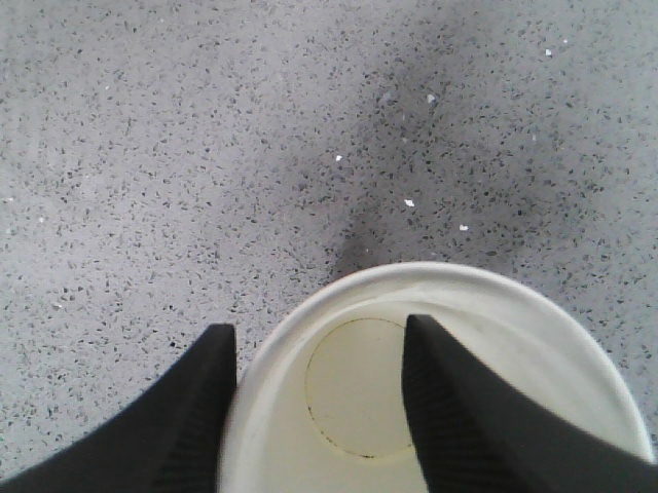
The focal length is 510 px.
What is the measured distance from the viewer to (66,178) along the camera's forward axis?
238 mm

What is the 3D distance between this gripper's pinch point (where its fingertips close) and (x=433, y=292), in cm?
2.9

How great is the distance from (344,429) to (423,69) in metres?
0.17

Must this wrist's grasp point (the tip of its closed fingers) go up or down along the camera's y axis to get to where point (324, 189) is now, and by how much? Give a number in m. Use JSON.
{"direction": "up", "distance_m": 0.045}

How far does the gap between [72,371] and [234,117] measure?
13.5 cm

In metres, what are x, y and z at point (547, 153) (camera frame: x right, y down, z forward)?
(0.105, -0.032, 0.239)

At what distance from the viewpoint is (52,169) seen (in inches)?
9.38

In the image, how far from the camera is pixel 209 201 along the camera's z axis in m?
0.23

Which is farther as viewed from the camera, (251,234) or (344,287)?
(251,234)

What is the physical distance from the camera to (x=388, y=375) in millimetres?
216

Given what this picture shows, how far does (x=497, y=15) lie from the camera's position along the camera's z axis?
0.25 m

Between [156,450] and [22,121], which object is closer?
[156,450]

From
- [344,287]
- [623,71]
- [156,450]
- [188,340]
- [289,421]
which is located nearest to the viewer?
[156,450]

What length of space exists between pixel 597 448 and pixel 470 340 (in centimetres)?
7.0

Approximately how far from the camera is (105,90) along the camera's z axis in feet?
0.80

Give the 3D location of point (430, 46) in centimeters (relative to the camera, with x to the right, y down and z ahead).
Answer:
(5.3, -8.5, 24.9)

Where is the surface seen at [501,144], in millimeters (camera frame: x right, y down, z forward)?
(84, -36, 240)

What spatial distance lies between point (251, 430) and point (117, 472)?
0.191ft

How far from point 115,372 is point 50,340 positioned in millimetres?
32

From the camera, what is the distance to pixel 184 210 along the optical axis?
235 mm

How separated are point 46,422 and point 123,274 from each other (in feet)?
0.23

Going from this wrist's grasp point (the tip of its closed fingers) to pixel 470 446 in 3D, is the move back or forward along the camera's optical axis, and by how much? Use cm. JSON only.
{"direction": "back", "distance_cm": 4.3}

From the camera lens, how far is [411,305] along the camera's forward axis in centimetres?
14.2

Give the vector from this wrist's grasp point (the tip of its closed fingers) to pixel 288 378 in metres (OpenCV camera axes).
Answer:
(-0.011, 0.022, 0.049)

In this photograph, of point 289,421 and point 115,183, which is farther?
point 115,183

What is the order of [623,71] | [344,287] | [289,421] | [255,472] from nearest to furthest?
[344,287], [255,472], [289,421], [623,71]

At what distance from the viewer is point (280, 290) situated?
0.23m
